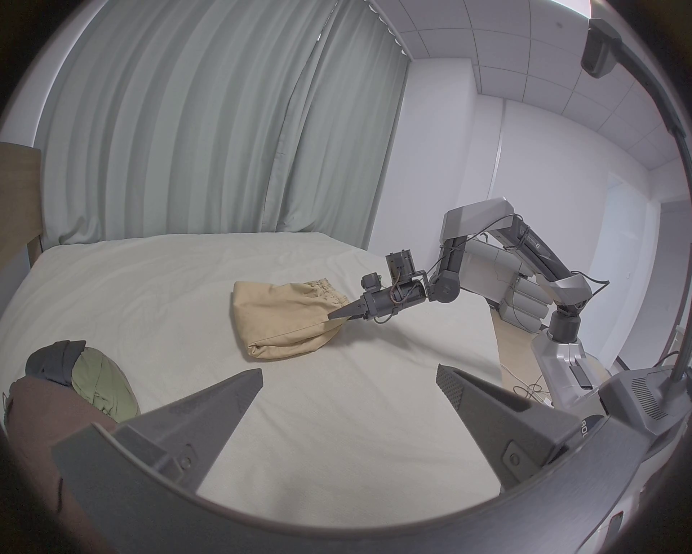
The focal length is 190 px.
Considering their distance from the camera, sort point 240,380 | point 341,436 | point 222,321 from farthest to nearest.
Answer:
point 222,321
point 341,436
point 240,380

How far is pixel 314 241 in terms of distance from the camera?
1.31 meters

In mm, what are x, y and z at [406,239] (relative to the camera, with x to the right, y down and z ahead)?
(693, -437, 2056)

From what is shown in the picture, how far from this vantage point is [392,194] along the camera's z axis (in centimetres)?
202.3

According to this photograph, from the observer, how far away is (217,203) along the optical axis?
3.057ft

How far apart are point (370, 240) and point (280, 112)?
1.65 meters

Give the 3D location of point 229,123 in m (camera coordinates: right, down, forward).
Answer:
(-0.653, -0.870, 0.757)

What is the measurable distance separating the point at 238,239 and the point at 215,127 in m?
0.66

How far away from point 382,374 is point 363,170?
1.92m

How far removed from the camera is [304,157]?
124.2 centimetres

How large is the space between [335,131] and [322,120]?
0.564ft

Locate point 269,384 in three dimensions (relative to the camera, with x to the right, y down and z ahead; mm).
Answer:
(-121, 170, 261)

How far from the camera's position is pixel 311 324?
36.4 centimetres

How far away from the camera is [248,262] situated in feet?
2.25

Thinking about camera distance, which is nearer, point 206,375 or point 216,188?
point 206,375

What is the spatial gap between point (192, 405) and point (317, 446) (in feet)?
0.74

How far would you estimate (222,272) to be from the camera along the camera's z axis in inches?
21.80

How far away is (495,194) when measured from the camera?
192.9 cm

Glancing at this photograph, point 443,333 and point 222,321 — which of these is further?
point 443,333

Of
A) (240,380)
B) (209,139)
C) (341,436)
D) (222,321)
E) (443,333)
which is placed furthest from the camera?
(209,139)

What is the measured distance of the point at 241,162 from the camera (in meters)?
0.94

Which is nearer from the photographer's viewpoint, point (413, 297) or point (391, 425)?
point (391, 425)

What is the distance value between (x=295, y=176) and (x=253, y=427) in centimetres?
147.2
